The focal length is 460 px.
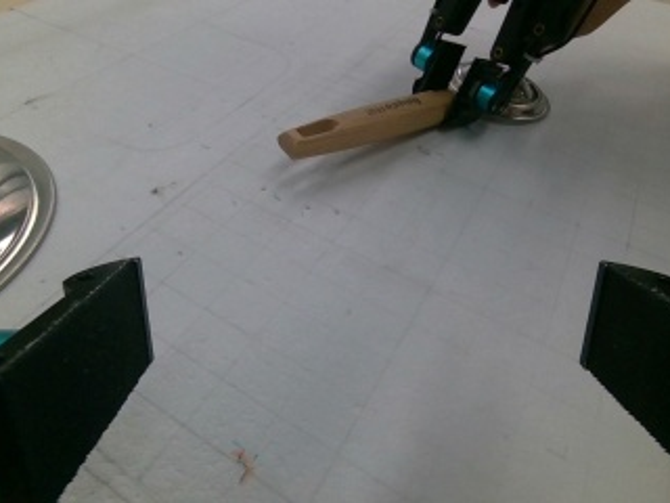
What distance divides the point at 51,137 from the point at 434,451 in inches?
9.70

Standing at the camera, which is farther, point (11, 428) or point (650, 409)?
point (650, 409)

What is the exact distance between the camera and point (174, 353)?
165 millimetres

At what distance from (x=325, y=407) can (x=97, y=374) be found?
0.096m

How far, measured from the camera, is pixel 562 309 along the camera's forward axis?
0.637ft

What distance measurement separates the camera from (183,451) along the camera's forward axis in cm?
14.3

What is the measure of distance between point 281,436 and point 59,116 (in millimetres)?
226

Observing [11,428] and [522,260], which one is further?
[522,260]

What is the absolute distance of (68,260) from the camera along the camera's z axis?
18.9 centimetres

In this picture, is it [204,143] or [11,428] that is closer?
[11,428]

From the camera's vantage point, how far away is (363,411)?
15.7 cm

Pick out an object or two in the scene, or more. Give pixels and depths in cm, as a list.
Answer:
- handle [369,118]: 24.2 cm

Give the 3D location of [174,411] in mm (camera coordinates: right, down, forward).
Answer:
(-54, 54, 151)

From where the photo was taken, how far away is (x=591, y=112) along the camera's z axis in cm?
30.8

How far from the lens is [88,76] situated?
0.942 ft

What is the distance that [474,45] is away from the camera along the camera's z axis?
0.364 metres

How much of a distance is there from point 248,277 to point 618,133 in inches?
10.00

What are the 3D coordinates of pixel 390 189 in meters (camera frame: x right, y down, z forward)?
(0.028, -0.032, 0.236)
